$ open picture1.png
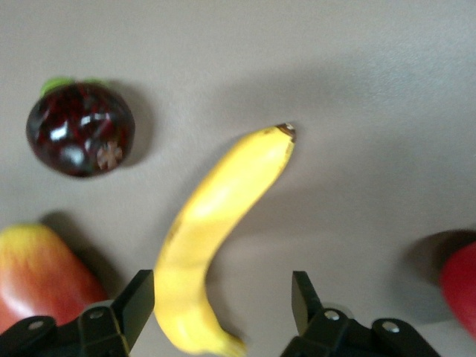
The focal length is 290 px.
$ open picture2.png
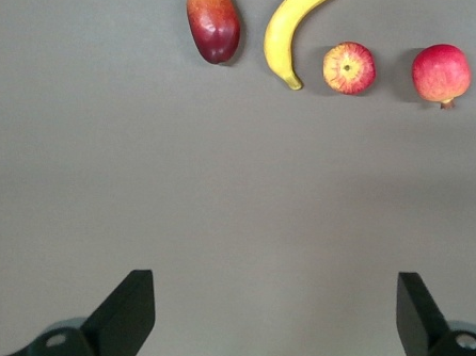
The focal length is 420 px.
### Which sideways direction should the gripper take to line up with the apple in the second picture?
right

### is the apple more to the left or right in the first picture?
left

